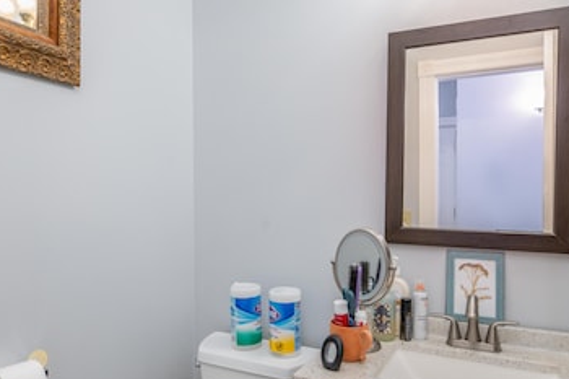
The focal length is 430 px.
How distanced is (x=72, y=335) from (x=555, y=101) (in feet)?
5.07

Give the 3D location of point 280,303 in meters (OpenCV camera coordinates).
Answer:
(-0.01, 0.37, 1.36)

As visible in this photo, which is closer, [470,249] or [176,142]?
[470,249]

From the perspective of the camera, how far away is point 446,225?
132 cm

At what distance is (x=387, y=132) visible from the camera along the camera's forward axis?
139 centimetres

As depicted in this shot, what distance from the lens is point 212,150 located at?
1720 mm

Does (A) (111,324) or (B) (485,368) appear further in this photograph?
(A) (111,324)

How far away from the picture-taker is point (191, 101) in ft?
5.73

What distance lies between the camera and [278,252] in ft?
5.23

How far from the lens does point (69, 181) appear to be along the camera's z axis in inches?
50.6

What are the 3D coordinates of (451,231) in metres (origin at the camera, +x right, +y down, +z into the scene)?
(0.52, 0.13, 1.31)

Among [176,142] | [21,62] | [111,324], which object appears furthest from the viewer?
[176,142]

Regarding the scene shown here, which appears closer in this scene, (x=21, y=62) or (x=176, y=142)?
(x=21, y=62)

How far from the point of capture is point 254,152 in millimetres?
1639

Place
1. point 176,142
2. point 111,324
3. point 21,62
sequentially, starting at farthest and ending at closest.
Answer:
1. point 176,142
2. point 111,324
3. point 21,62

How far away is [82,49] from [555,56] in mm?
1375

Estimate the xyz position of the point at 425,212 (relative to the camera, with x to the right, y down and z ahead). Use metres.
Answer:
(0.45, 0.07, 1.35)

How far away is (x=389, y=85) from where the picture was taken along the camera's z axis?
4.57 feet

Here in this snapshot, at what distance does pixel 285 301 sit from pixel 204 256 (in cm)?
50

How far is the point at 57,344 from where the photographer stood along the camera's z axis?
1239 millimetres

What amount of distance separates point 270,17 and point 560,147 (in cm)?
106

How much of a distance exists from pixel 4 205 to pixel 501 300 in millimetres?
1409

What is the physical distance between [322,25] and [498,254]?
0.96 m
